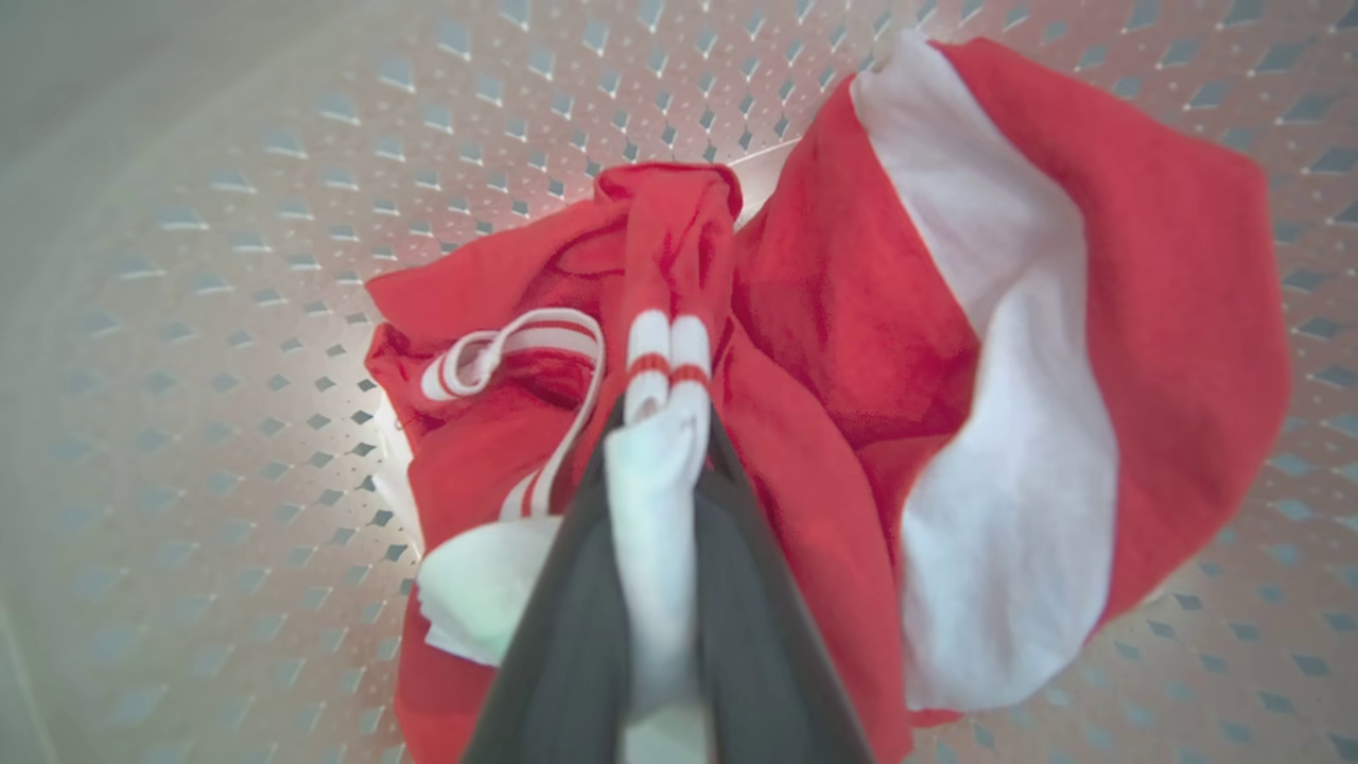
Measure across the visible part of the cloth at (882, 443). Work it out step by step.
Actual size ~ 13.0 cm
Endpoints: (769, 200), (1003, 705)
Size in the image = sqrt((1003 - 769)**2 + (705 - 200)**2) = 557 px
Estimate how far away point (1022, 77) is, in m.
0.093
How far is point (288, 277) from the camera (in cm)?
11.8
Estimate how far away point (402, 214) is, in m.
0.125
